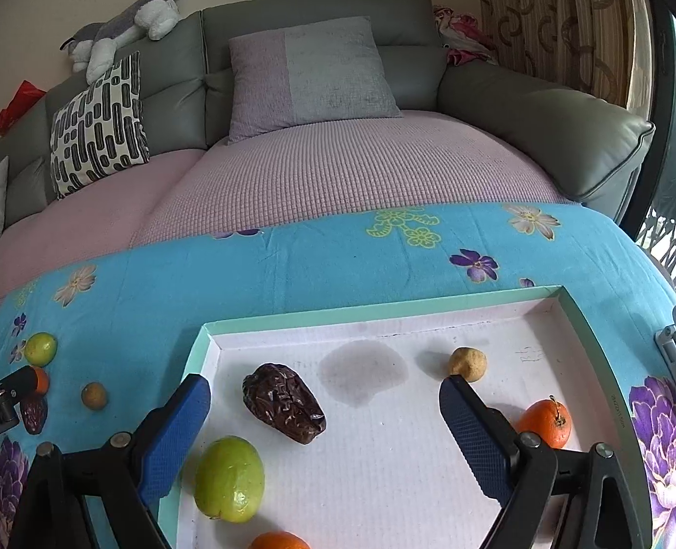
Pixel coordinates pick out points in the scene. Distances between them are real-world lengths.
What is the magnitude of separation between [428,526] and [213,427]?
0.497 feet

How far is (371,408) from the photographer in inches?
6.93

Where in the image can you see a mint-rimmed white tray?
(373, 308)

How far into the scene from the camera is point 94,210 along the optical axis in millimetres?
494

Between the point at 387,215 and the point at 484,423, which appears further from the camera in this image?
the point at 387,215

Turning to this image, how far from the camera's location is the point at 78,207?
1.712ft

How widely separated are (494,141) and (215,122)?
2.496 ft

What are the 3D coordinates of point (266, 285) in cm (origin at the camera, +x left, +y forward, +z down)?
(6.5, 26.9, 1.0)

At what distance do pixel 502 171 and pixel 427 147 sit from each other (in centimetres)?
13.4

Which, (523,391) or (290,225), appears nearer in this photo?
(523,391)

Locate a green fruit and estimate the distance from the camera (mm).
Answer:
(229,478), 116 mm

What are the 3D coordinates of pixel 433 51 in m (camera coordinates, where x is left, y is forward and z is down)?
(-0.316, 0.732, -0.723)

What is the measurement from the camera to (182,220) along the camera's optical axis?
40.5 centimetres

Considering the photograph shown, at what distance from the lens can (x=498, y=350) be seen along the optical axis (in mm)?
197

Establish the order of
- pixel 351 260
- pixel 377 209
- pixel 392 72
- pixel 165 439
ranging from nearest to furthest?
1. pixel 165 439
2. pixel 351 260
3. pixel 377 209
4. pixel 392 72

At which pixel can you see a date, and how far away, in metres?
(283,402), 0.157 metres

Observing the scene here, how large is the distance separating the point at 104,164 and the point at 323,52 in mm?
661

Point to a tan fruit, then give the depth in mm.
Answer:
[468, 364], 171 mm

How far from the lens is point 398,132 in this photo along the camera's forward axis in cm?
52.8

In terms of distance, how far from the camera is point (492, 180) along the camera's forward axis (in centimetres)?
40.0

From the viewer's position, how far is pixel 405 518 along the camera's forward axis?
0.122 m

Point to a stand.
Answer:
(673,354)
